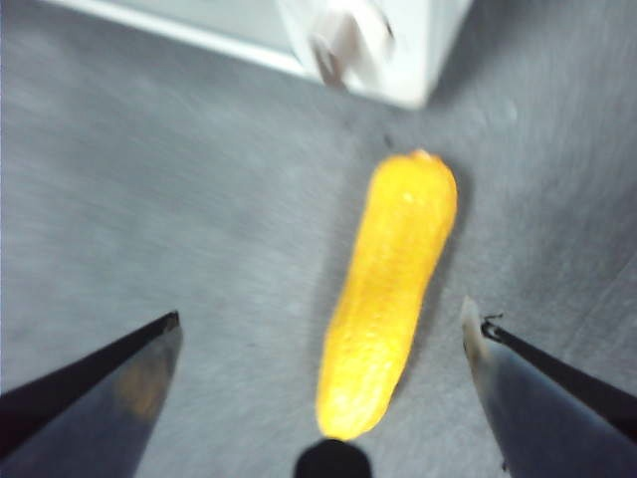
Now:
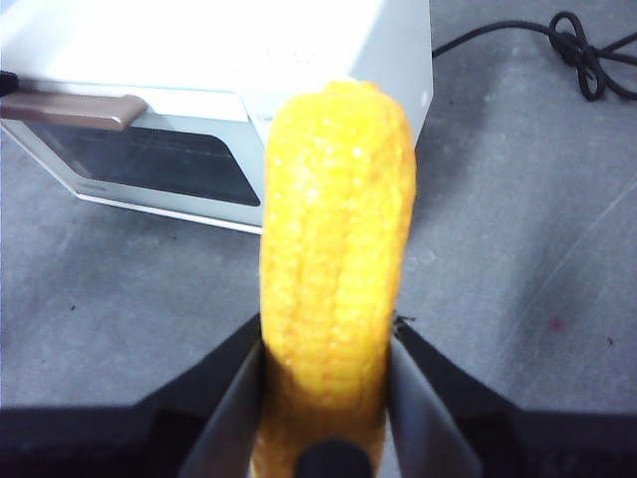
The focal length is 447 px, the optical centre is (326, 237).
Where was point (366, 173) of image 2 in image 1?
moved
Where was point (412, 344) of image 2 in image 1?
on the gripper
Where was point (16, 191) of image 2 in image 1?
out of view
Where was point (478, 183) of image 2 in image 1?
out of view
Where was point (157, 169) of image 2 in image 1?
out of view
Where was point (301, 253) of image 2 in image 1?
moved
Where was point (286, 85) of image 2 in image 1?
out of view
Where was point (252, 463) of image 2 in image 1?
moved
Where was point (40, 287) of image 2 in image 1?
out of view
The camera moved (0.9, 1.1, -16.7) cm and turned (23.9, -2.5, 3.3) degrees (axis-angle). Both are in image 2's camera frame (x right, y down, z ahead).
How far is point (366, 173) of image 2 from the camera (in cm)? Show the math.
Match in image 1: it moved, so can't triangulate
Estimated depth: about 9.2 cm
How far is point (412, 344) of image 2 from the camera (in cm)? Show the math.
Match in image 1: it moves with the camera, so can't triangulate
Estimated depth: about 10.9 cm
